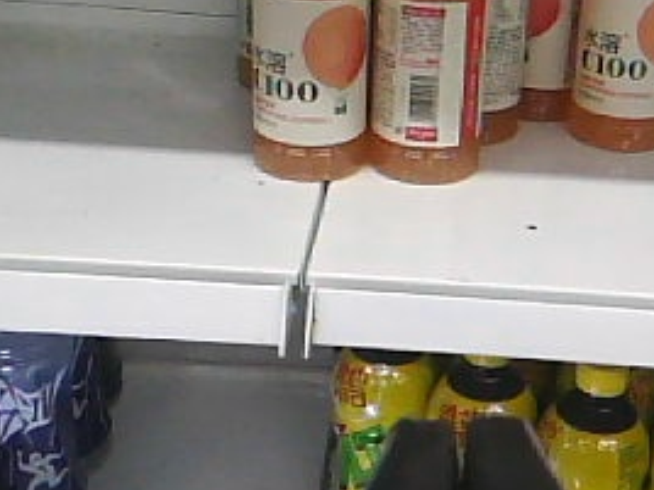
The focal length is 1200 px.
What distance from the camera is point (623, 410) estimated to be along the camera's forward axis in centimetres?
68.7

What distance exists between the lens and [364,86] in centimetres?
66.2

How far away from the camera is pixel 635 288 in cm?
57.3

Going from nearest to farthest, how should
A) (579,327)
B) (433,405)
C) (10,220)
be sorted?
(579,327), (10,220), (433,405)

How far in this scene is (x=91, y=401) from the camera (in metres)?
0.89

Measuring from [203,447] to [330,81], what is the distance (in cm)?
39.8

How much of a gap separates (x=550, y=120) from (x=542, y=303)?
225 mm

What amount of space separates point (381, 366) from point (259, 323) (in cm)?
17.5

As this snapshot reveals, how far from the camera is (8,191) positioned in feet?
2.14

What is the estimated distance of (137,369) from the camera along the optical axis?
40.36 inches

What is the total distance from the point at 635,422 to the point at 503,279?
16.6 centimetres

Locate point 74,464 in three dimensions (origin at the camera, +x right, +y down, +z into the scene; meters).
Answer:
(-0.171, 0.150, 0.855)

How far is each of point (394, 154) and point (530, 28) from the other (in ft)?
0.44

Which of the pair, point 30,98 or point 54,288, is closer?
point 54,288

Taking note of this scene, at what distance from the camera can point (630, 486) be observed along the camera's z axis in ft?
2.30

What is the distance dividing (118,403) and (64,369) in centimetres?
17.6

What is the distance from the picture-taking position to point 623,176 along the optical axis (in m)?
0.69

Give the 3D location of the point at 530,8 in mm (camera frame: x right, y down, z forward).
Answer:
(123, -143, 719)

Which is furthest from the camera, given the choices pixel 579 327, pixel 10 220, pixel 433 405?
pixel 433 405

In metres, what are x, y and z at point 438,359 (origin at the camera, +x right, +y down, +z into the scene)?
(0.068, 0.071, 0.745)

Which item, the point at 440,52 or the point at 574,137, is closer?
the point at 440,52

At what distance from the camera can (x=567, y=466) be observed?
0.70 meters

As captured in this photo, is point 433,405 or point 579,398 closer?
point 579,398
